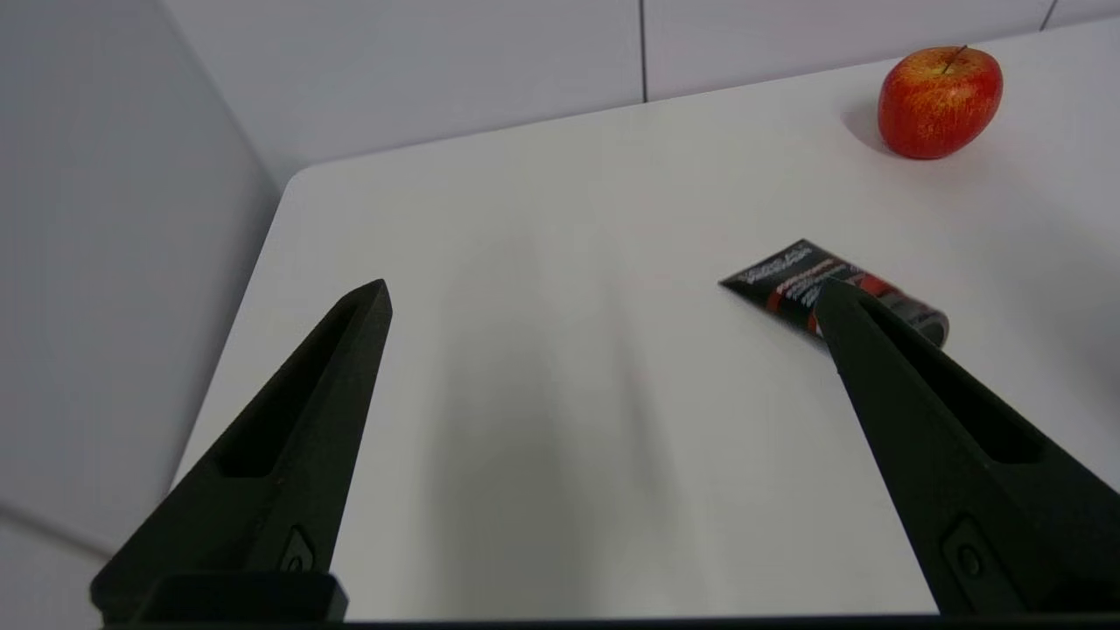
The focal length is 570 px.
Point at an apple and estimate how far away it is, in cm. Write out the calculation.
Location: (942, 86)
Endpoints: (940, 47), (940, 157)
Apparent size = 157 - 47 = 110 px
Physical size ≈ 8.2 cm
Distance = focal length * physical size / apparent size = 570 * 8.2 / 110 = 42.5 cm
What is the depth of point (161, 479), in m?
0.365
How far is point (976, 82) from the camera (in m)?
0.402
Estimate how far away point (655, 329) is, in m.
0.380
